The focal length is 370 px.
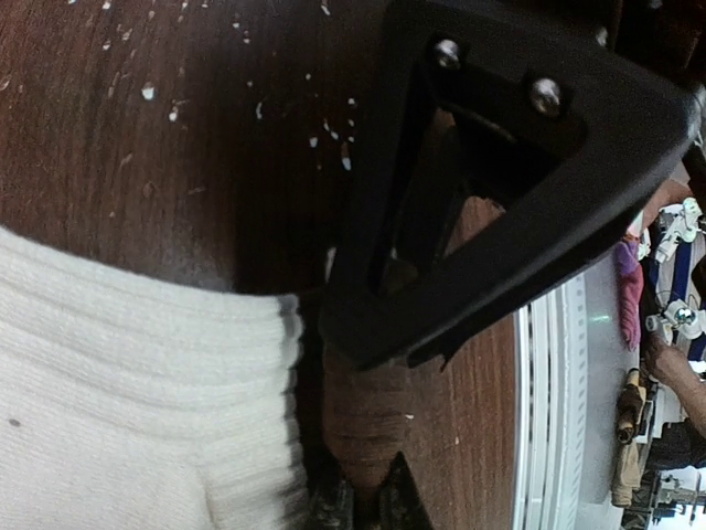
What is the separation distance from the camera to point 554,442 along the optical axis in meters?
0.210

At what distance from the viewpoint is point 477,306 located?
0.205 feet

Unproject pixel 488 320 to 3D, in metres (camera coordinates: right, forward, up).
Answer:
(0.035, 0.099, -0.012)

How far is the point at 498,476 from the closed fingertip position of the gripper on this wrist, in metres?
0.104

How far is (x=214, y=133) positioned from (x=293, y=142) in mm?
24

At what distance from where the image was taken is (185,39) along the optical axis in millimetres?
76

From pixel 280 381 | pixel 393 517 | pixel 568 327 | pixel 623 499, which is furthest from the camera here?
pixel 623 499

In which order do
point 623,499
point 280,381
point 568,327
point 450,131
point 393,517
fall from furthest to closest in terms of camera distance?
1. point 623,499
2. point 568,327
3. point 450,131
4. point 280,381
5. point 393,517

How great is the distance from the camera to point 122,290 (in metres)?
0.064

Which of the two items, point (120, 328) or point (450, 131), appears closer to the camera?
point (120, 328)

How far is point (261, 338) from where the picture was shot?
0.278ft

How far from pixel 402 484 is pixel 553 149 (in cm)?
7.6

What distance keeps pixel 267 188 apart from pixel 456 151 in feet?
0.195

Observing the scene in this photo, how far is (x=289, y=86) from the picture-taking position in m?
0.098

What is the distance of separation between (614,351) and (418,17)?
0.414m

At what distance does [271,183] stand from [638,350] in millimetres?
618

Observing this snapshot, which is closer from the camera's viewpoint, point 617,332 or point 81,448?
point 81,448

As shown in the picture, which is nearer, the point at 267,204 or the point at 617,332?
the point at 267,204

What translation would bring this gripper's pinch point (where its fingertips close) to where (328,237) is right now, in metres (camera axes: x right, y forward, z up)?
(-0.011, 0.010, 0.064)

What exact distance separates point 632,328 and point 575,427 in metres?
0.239

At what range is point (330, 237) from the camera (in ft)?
0.339

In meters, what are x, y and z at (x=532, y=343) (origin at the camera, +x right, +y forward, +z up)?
(0.095, 0.190, -0.038)

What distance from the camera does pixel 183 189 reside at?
0.076 metres

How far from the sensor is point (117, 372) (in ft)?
0.196

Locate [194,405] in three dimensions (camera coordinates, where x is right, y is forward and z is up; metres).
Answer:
(-0.036, 0.070, -0.028)

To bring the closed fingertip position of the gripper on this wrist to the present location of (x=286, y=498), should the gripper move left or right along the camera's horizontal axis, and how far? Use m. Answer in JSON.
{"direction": "left", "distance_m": 0.021}

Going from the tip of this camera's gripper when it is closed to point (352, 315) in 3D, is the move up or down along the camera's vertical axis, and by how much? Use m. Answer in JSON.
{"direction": "up", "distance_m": 0.045}
